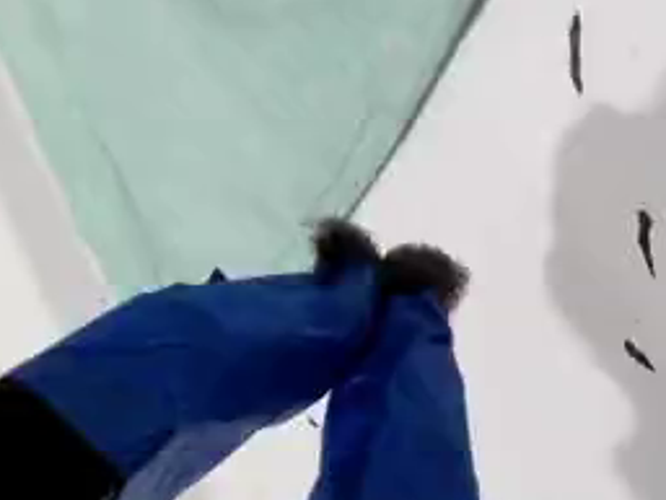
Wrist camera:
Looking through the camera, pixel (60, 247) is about 33.7 centimetres away.
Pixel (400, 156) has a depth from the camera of 23.1 centimetres.
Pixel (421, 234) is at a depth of 22.9 centimetres.
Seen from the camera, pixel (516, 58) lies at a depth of 20.8 centimetres.
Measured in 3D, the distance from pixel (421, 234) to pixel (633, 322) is 4.7 centimetres.
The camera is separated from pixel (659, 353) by 19.2 centimetres.
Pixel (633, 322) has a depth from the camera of 19.5 centimetres.
